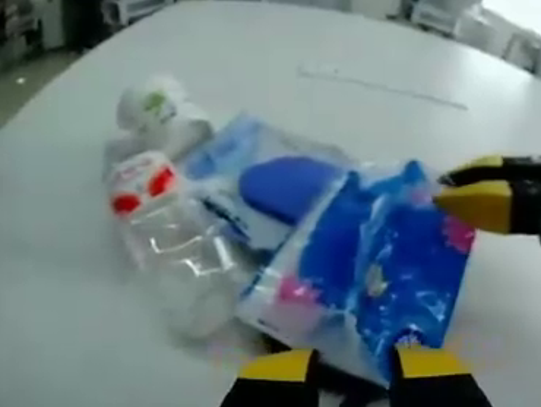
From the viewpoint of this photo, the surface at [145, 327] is 7.0 inches away.
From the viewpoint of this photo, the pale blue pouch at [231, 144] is 10.8 inches away.
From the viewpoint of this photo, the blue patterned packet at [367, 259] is 6.1 inches away.
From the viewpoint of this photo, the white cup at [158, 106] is 9.6 inches away.
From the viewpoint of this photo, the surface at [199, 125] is 9.8 inches away.
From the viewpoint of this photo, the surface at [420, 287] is 5.8 inches away.
